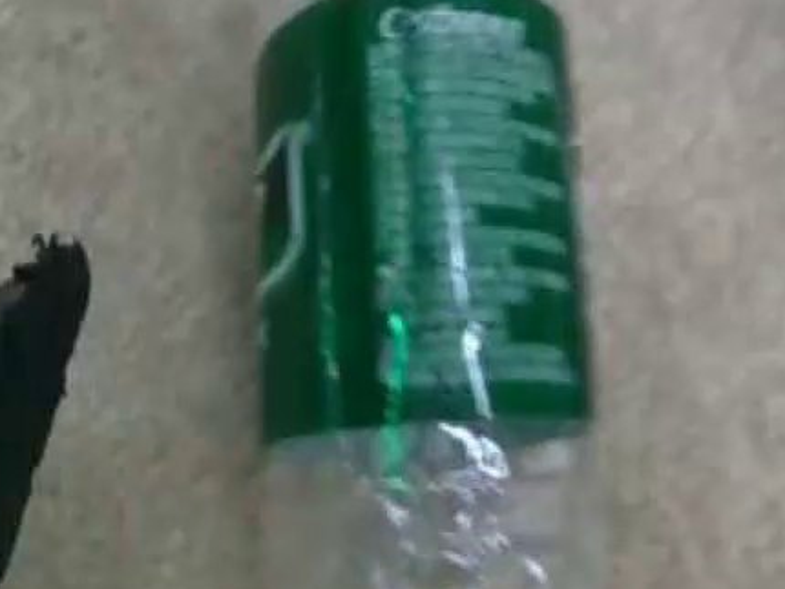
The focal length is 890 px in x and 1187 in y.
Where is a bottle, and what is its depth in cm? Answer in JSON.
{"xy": [424, 380], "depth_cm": 13.1}
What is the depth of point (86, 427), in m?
0.160
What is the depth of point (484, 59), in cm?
13.8
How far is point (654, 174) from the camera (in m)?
0.222
